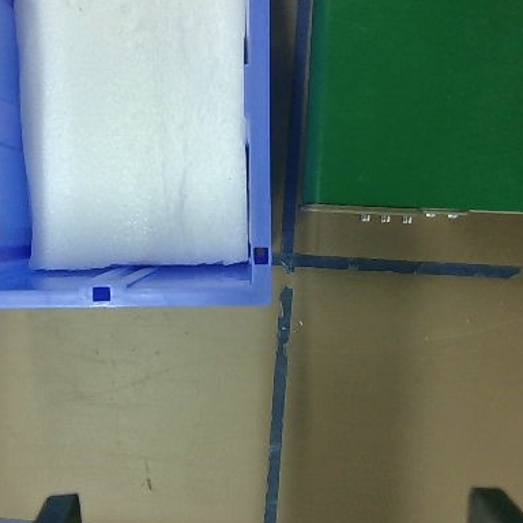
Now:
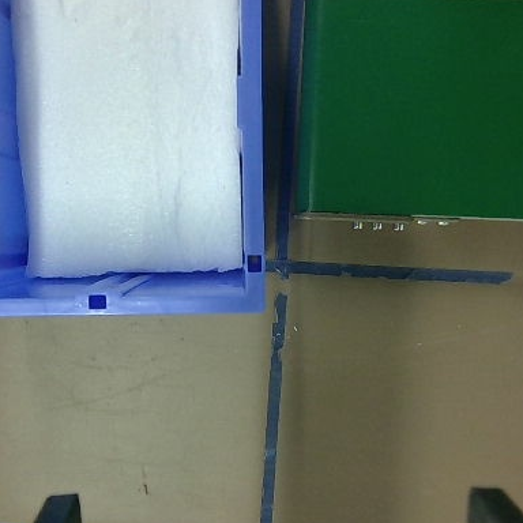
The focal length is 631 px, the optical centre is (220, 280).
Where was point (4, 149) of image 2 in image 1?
[7, 139]
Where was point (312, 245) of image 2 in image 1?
[319, 238]
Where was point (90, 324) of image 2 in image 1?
[94, 317]
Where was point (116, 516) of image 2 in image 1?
[119, 511]
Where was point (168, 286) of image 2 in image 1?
[172, 279]
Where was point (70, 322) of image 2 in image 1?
[73, 314]
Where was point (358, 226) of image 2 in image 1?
[366, 219]
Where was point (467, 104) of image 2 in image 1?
[478, 94]
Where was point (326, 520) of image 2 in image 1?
[331, 516]
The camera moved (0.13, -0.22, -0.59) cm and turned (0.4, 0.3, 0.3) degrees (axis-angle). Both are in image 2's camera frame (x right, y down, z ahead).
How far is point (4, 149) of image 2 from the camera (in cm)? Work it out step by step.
Match in image 1: (7, 139)
Lens distortion: small
Corrected for the turn = (7, 139) rotated by (-0.4, -0.3, -0.3) degrees = (3, 144)
Disparity in y = 144 − 149 = -5 px, too small to triangulate
Depth ≈ 46.1 cm
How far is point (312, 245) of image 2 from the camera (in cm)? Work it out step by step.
Match in image 1: (319, 238)
Lens distortion: small
Corrected for the turn = (319, 238) rotated by (-0.4, -0.3, -0.3) degrees = (315, 242)
Disparity in x = 315 − 312 = 3 px, too small to triangulate
Depth ≈ 51.3 cm
